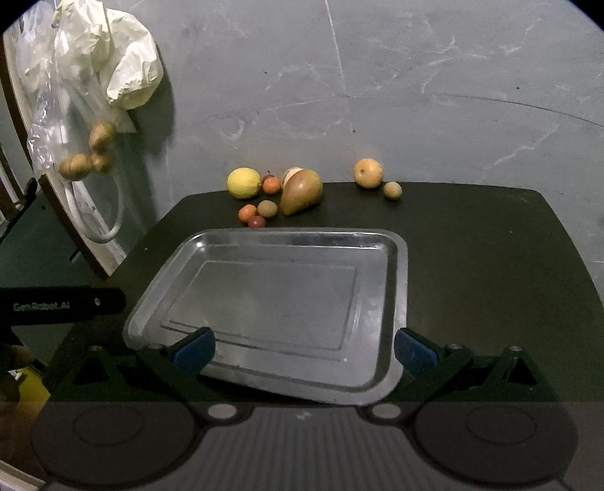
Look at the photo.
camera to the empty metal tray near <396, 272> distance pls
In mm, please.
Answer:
Approx. 262 millimeters.
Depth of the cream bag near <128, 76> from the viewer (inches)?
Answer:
Approx. 13.6 inches.
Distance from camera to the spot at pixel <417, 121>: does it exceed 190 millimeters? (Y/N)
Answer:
Y.
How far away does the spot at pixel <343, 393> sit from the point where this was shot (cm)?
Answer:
Approx. 18.8 centimeters.
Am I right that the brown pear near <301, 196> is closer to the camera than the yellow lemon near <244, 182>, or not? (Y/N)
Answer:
Y.
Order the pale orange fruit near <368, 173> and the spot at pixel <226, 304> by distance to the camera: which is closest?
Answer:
The spot at pixel <226, 304>.
